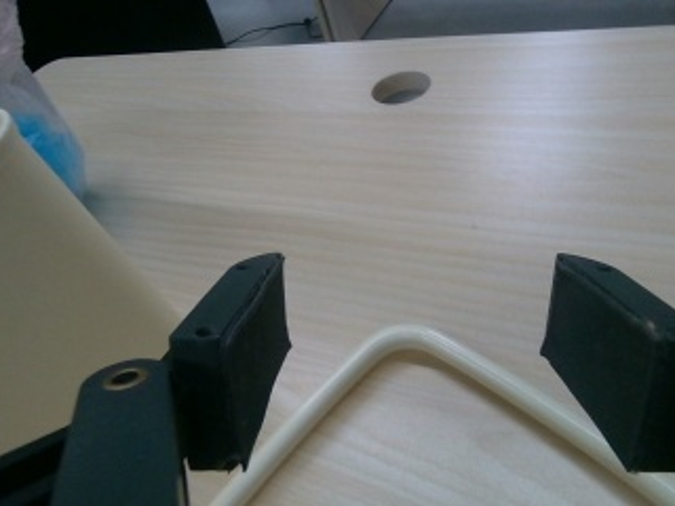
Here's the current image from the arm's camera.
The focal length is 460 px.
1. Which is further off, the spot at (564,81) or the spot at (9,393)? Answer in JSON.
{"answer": "spot at (564,81)"}
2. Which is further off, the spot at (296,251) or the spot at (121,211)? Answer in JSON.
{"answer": "spot at (121,211)"}
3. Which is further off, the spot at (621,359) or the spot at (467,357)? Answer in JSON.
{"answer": "spot at (467,357)"}
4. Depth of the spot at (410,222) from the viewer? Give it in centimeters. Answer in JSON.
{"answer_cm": 27.8}
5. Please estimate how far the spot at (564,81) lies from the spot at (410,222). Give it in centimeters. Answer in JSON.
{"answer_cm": 17.1}
